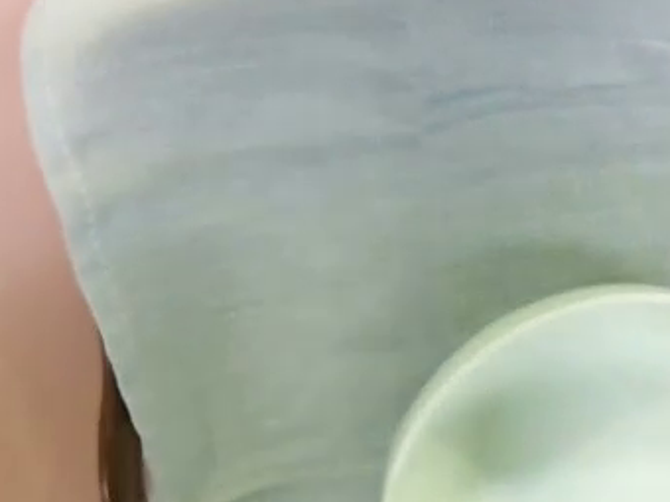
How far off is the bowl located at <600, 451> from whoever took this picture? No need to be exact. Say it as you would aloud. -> seven inches
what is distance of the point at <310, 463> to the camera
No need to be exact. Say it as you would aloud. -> eight inches
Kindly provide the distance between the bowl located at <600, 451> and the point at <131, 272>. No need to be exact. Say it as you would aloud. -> five inches
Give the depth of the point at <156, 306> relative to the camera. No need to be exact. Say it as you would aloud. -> seven inches
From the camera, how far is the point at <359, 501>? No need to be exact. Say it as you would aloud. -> eight inches
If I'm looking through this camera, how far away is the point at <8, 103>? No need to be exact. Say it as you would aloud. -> seven inches
